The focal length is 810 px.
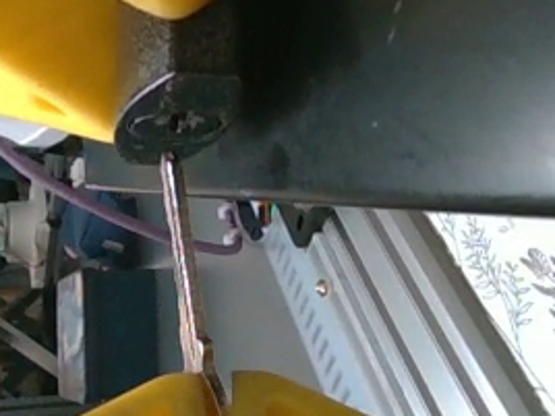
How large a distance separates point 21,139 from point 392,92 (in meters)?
0.389

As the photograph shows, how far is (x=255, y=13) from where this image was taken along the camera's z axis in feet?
0.310

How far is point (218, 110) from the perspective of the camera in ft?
0.299

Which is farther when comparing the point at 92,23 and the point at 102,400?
the point at 102,400

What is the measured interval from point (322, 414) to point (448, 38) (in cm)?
3.9

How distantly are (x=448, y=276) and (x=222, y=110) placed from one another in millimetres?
293

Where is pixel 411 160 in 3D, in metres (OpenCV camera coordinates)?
(0.012, -0.004, 0.072)

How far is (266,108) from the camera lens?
0.096 metres

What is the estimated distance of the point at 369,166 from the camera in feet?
0.259

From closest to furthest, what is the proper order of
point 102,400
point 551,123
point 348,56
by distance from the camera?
point 551,123, point 348,56, point 102,400

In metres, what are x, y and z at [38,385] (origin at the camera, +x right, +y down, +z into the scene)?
(-1.089, 0.803, 3.705)

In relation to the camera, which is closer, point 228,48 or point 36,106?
point 228,48

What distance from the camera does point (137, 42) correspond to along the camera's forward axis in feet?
0.285

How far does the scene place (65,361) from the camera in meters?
0.883

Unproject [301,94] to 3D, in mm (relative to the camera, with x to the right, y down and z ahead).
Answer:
(3, -13, 88)

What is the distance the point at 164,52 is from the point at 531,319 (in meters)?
0.268

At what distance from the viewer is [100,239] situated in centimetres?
85.8

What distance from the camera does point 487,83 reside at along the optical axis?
0.062 metres

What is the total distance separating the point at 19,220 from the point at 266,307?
3.245ft

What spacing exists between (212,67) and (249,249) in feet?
1.682

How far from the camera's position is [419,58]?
0.226 feet

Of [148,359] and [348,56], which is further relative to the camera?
[148,359]

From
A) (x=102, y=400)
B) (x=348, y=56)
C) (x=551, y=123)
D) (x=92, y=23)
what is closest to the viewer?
(x=551, y=123)
